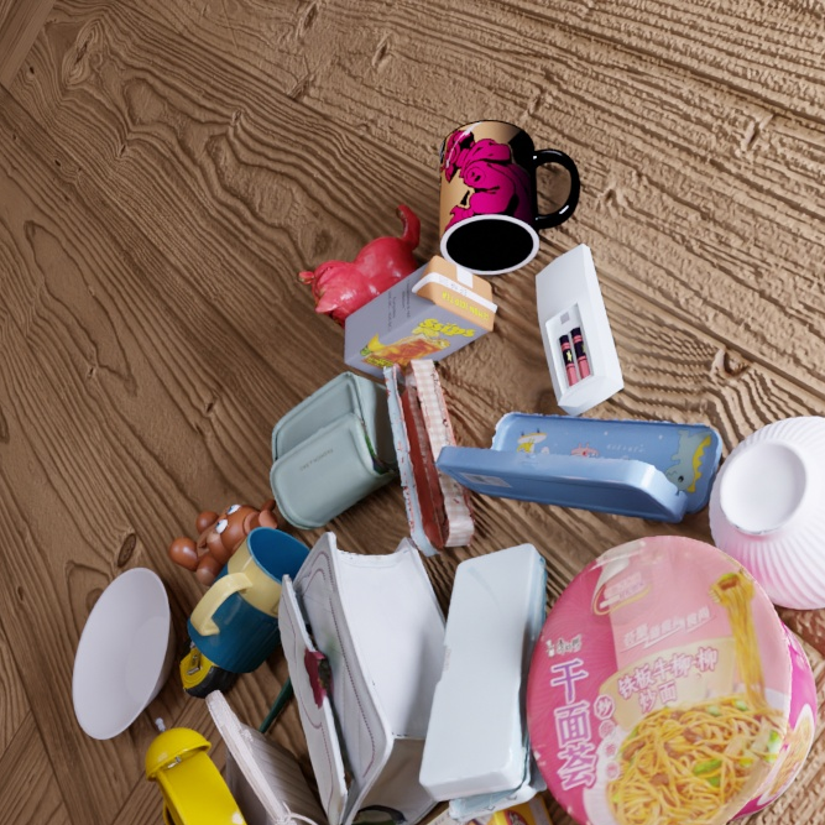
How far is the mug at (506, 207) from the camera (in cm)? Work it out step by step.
Edge pixels: (495, 120), (495, 275)
True span across the line of sight ≈ 12.9 cm
Span in the image = 275 − 120 = 155 px
Focal length ≈ 1130 px
Depth = focal length × true span / span in the image = 1130 × 12.9 / 155 = 94.0 cm
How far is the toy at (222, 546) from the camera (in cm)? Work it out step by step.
Edge pixels: (189, 570), (272, 499)
True span across the line of sight ≈ 10.3 cm
Span in the image = √((272 − 189)² + (570 − 499)²) = 109 px
Depth = focal length × true span / span in the image = 1130 × 10.3 / 109 = 106.8 cm
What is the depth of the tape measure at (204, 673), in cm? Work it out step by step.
Edge pixels: (185, 654), (230, 687)
True span across the line of sight ≈ 5.2 cm
Span in the image = √((230 − 185)² + (687 − 654)²) = 56 px
Depth = focal length × true span / span in the image = 1130 × 5.2 / 56 = 104.9 cm
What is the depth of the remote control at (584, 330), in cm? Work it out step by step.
Edge pixels: (557, 258), (594, 407)
True span across the line of sight ≈ 11.8 cm
Span in the image = √((594 − 557)² + (407 − 258)²) = 154 px
Depth = focal length × true span / span in the image = 1130 × 11.8 / 154 = 86.6 cm
